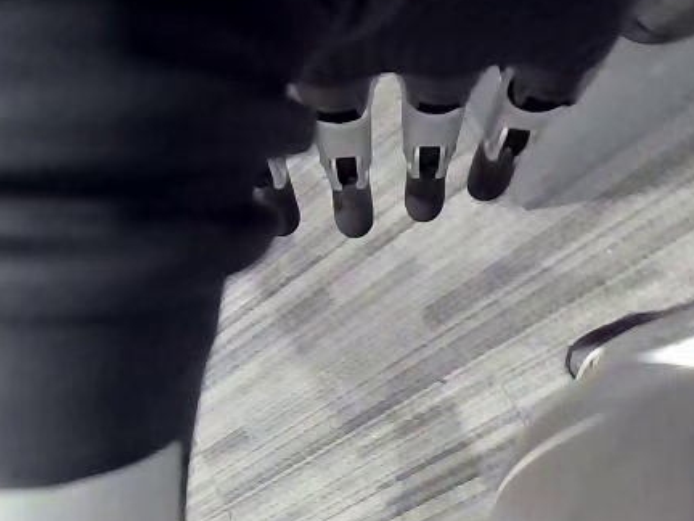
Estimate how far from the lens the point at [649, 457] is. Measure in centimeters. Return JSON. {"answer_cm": 19.1}
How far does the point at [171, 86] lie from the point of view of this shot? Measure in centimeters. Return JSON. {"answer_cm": 5.3}
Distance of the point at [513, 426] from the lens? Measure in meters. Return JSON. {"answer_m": 0.591}
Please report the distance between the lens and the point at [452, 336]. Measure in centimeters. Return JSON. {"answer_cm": 62.6}
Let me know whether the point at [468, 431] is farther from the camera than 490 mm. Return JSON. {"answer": true}
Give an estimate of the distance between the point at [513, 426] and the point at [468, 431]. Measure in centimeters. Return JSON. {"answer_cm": 5.8}
